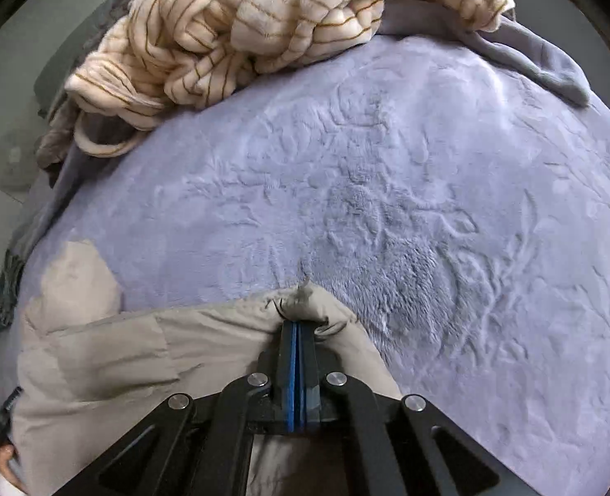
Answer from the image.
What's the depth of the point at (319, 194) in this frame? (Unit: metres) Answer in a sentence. From the lens, the point at (319, 194) is about 0.141 m away.
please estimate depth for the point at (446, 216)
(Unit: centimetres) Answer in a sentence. The point at (446, 216) has a depth from the camera of 11.2 cm.
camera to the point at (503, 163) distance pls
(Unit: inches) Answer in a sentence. From the viewpoint of this photo, the point at (503, 163) is 4.3 in away.
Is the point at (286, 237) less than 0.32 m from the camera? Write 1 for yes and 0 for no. 1
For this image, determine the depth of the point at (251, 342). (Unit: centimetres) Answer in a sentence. The point at (251, 342) lies at roughly 10.6 cm from the camera.
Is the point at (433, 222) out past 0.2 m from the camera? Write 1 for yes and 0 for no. 0
